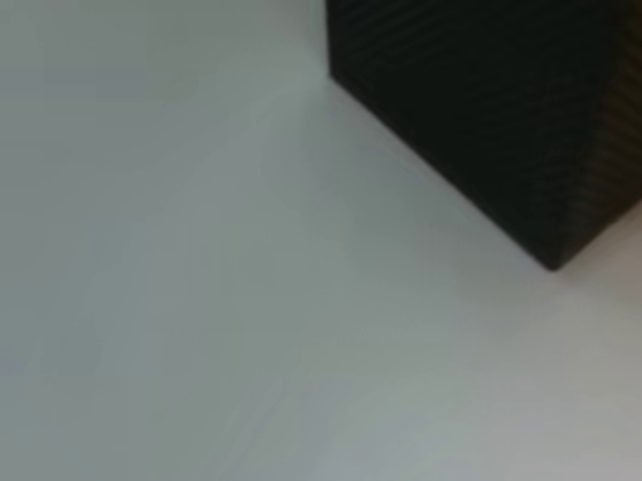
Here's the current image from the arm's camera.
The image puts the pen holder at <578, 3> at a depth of 23.6 centimetres.
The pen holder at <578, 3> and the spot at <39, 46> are 15.6 centimetres apart.
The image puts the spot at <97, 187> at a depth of 33.2 centimetres.
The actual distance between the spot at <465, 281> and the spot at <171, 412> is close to 7.0 centimetres.
